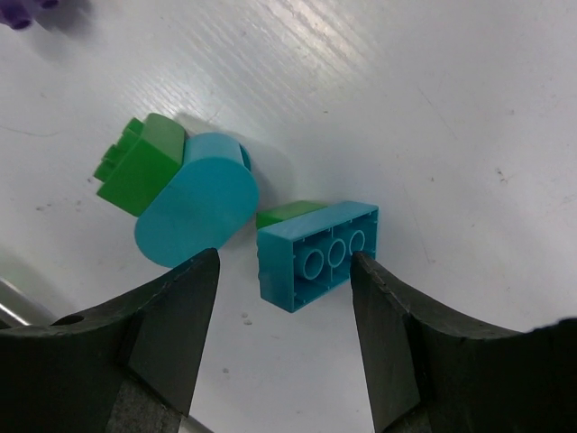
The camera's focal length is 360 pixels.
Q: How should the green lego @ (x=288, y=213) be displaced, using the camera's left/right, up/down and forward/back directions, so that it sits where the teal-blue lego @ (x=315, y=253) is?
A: 12 millimetres to the right; 17 millimetres down; 20 millimetres back.
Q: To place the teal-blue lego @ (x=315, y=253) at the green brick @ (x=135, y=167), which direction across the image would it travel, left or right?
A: Left.
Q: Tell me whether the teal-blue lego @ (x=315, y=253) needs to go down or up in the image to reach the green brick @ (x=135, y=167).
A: Up.
